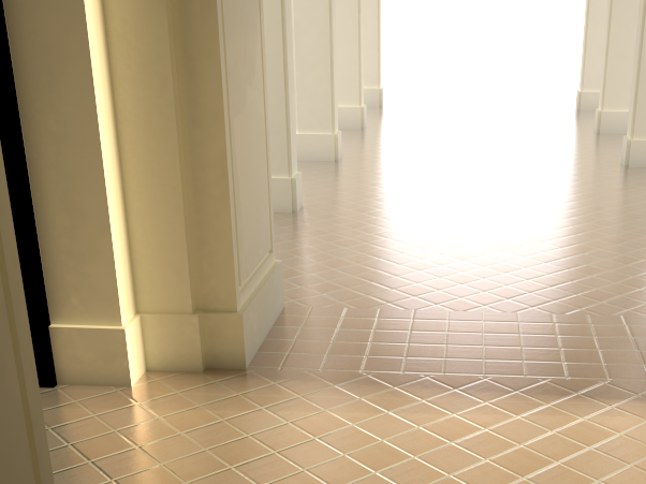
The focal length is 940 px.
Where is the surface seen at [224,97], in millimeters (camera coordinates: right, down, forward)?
(-639, -940, 6550)

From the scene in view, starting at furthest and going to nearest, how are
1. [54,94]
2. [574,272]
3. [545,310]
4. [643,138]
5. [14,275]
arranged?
1. [643,138]
2. [574,272]
3. [545,310]
4. [54,94]
5. [14,275]

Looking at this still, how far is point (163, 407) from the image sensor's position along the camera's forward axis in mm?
6294

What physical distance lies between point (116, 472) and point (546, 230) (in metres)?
6.88

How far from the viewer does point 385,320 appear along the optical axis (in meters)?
7.92

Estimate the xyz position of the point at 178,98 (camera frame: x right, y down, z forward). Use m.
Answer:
(-0.94, -0.93, 6.56)

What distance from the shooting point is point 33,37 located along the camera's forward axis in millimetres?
6191

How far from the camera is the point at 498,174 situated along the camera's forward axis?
47.3 ft

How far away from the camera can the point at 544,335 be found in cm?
748

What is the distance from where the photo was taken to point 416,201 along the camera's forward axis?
41.3ft

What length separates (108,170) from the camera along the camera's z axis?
642cm

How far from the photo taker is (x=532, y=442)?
5604 millimetres

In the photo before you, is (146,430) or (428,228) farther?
(428,228)

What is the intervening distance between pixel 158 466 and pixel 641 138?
37.8 ft

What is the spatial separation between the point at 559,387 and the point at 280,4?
21.7ft

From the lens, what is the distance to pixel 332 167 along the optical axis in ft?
49.5

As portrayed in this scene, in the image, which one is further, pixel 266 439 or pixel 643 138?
pixel 643 138

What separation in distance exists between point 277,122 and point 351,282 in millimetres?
3410

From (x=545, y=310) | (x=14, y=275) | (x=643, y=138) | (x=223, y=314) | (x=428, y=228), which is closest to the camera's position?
(x=14, y=275)

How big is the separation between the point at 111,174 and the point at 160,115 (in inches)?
19.9

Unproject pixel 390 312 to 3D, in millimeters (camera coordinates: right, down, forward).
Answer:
(577, 609, 8113)

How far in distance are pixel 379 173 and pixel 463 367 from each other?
800cm
